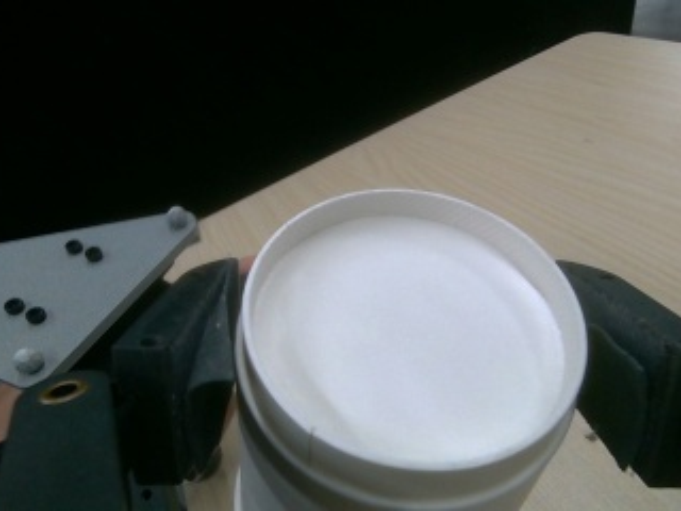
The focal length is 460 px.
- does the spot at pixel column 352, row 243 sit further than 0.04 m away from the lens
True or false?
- True
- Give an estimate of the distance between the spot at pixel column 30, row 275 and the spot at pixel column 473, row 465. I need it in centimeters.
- Somewhere around 12.3 cm.
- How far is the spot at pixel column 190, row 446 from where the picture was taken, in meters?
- Looks like 0.071 m.
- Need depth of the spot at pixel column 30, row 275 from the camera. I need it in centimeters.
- About 12.7 cm from the camera.
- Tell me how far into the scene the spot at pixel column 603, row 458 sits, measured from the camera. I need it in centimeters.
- Estimated at 20.8 cm.
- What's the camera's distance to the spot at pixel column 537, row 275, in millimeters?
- It's roughly 86 mm from the lens.
